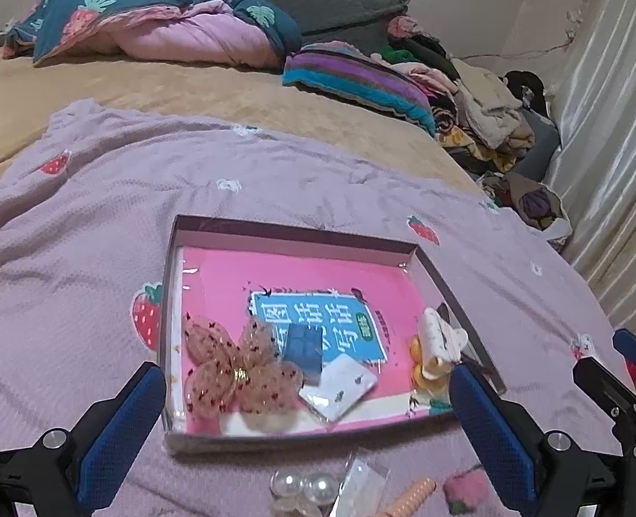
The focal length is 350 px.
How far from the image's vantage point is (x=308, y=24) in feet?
5.375

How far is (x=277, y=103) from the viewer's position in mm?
870

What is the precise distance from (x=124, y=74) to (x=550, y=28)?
7.930 ft

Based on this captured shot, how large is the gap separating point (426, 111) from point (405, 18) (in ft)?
3.161

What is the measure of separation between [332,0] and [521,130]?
1.283 metres

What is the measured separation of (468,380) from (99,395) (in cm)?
23.5

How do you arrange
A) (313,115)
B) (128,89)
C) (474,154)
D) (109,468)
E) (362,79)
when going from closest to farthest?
(109,468)
(128,89)
(313,115)
(362,79)
(474,154)

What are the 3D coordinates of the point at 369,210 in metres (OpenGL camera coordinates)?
(0.080, 0.074, -0.537)

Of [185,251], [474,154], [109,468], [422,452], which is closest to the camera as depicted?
[109,468]

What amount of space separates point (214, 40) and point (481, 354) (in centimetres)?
121.3

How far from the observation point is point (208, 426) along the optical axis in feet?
0.661

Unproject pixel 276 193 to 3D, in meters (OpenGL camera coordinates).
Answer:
(-0.057, 0.091, -0.481)

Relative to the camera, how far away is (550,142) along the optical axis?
1.627m

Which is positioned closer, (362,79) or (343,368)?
(343,368)

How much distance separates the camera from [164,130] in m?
0.515

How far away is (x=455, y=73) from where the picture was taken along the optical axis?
65.57 inches

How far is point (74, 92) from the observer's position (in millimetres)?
624

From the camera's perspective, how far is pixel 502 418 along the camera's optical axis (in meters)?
0.078

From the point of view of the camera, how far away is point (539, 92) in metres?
1.693

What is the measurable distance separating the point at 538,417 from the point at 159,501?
15.06 inches

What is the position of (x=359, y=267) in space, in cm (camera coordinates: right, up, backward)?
(5.0, -1.0, -42.5)

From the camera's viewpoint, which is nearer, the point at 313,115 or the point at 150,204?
the point at 150,204

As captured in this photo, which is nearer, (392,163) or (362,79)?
(392,163)
